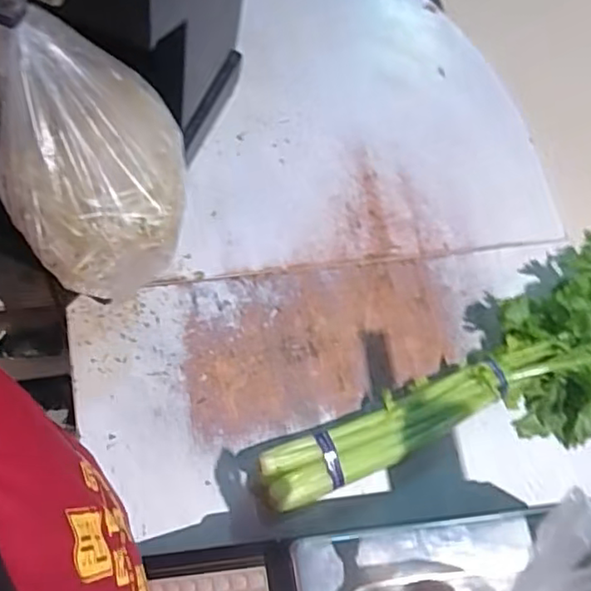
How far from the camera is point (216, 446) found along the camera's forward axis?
26.66 inches

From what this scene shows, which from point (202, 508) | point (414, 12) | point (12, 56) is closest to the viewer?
point (12, 56)

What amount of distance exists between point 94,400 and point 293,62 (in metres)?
0.550

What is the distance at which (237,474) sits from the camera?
670 millimetres

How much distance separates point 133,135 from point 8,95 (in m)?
0.102

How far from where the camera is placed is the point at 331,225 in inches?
32.04

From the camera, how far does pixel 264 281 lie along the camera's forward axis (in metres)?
0.768

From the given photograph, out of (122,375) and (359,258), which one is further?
(359,258)

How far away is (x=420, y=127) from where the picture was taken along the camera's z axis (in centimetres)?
88.6

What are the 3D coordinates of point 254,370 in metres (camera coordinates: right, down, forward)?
(-0.049, 0.088, 0.726)

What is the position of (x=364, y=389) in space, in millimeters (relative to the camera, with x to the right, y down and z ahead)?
(75, 109, 733)

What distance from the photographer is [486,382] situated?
28.37 inches

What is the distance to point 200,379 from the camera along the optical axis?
0.707m

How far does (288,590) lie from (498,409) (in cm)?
34.7

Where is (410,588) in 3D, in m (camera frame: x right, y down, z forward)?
(0.090, 0.236, 0.509)

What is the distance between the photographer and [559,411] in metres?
0.746

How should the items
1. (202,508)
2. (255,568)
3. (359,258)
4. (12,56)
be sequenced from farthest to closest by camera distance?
(359,258), (202,508), (255,568), (12,56)

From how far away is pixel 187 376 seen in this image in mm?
706

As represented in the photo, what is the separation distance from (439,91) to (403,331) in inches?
13.74

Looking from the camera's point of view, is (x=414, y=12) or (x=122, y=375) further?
(x=414, y=12)

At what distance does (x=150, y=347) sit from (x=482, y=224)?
17.08 inches

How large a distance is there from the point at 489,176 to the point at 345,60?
9.93 inches

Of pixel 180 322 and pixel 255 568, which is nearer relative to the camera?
pixel 255 568
